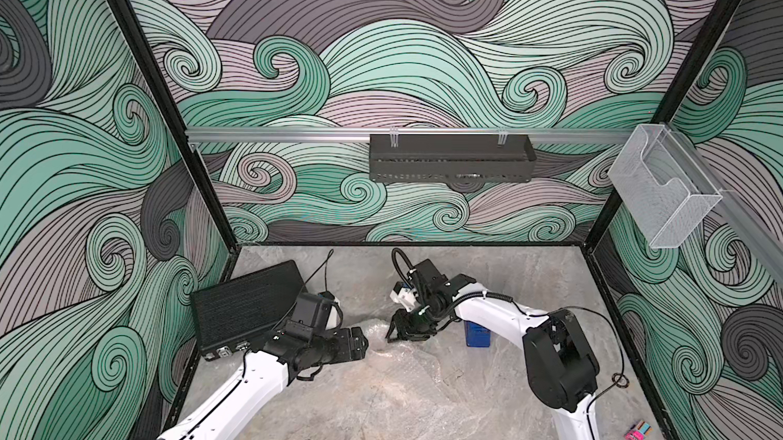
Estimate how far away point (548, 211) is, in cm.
119.2
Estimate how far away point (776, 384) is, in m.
0.674
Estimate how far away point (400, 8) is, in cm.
77.4
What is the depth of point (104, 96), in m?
0.737
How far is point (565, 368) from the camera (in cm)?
56.5
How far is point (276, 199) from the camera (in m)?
1.148
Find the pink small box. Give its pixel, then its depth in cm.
(634, 436), 82.3 cm
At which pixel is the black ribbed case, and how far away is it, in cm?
(231, 316), 98.4 cm
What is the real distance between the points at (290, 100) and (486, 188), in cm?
59.3
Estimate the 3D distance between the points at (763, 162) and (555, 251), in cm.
55.1
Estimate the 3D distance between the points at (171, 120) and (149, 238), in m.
0.304
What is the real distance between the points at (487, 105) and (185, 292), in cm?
92.5
